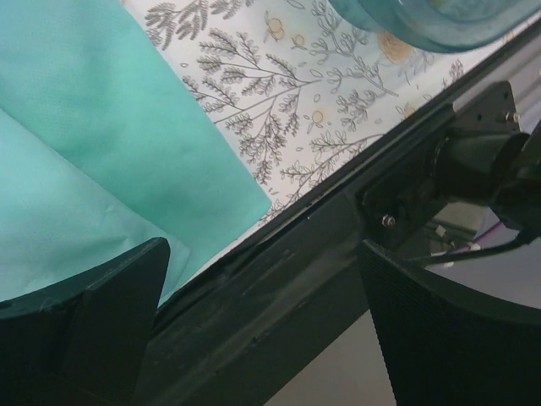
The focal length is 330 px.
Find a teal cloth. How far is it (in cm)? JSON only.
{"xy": [85, 80], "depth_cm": 18.5}
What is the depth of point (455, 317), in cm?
7.2
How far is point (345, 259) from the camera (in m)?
0.289
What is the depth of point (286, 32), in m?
0.226
